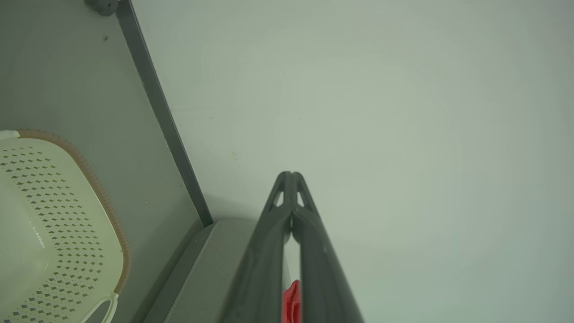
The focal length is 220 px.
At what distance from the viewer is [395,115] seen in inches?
20.75

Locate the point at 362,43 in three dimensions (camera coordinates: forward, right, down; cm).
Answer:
(48.2, 16.7, -28.3)

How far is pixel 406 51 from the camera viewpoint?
475 mm

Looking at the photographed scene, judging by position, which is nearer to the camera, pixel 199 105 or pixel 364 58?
pixel 364 58

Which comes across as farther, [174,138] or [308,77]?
[174,138]

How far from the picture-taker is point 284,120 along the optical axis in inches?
23.16

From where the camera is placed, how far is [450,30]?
1.439 ft

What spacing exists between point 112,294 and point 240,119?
0.465 metres

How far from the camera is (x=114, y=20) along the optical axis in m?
0.509

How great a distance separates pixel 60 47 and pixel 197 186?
47.3 cm

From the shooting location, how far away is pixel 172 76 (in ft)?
1.873

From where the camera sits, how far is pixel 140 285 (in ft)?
1.951

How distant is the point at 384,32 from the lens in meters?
0.468

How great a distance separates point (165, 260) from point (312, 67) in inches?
28.18

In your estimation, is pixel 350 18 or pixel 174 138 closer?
pixel 350 18

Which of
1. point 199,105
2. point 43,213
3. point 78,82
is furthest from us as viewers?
point 199,105

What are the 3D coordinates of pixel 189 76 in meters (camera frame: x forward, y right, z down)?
(0.569, -0.255, -0.247)

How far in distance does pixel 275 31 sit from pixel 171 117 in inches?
14.94

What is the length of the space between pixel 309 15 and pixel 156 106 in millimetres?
469

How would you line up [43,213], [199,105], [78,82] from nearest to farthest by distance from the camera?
[43,213] < [78,82] < [199,105]

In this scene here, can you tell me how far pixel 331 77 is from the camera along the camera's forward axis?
1.730 feet

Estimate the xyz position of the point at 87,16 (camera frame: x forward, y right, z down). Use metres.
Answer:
(0.463, -0.449, -0.347)

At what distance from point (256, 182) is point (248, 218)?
15.6 centimetres
